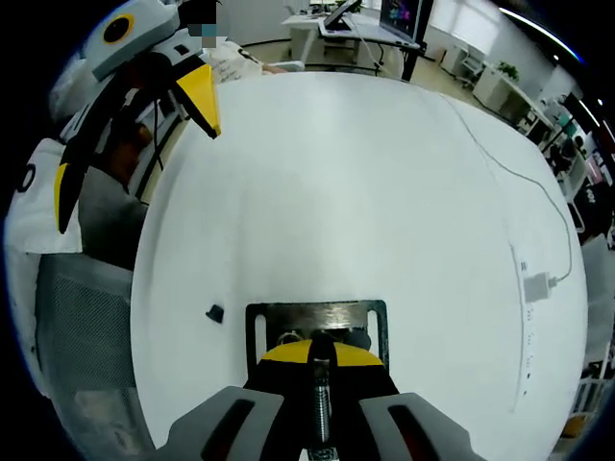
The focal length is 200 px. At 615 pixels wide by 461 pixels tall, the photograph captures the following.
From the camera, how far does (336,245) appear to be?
0.210m

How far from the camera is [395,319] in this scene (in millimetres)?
185

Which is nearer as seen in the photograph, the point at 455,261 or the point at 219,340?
the point at 219,340

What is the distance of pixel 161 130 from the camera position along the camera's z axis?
1109 mm

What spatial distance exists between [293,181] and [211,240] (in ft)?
0.387

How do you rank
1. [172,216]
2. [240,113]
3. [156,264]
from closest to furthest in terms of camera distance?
[156,264]
[172,216]
[240,113]

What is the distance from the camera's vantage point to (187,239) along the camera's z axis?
0.208m

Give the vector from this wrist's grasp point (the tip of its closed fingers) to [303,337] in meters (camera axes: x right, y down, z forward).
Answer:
(-0.014, 0.006, 0.012)

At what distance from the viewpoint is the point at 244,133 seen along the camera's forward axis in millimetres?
270

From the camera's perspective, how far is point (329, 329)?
14.1 centimetres

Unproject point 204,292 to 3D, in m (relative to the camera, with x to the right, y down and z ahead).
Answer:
(-0.119, 0.051, 0.189)

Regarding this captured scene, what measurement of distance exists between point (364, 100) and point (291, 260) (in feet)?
1.089

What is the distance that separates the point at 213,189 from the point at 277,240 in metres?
0.115

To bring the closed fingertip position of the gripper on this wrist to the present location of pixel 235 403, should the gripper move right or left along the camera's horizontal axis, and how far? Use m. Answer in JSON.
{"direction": "left", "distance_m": 0.029}

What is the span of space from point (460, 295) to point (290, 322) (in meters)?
0.196

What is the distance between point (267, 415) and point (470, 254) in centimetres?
27.4

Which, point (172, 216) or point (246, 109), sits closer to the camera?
point (172, 216)

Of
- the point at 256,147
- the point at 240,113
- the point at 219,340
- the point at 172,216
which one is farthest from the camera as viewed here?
the point at 240,113

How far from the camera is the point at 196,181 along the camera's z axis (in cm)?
23.7

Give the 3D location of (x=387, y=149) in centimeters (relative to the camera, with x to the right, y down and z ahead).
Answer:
(10.4, -13.9, 26.2)

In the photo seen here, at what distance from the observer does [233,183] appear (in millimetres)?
235

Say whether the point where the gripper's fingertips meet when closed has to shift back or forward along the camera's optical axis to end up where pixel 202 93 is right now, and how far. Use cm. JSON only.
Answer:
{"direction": "back", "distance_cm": 5.9}

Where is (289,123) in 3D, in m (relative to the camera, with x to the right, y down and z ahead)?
(-0.042, -0.190, 0.277)

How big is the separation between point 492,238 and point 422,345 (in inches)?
7.65

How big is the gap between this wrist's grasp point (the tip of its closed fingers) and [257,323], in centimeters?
8.2

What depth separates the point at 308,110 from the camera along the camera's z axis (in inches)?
11.44

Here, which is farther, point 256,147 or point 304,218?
point 256,147
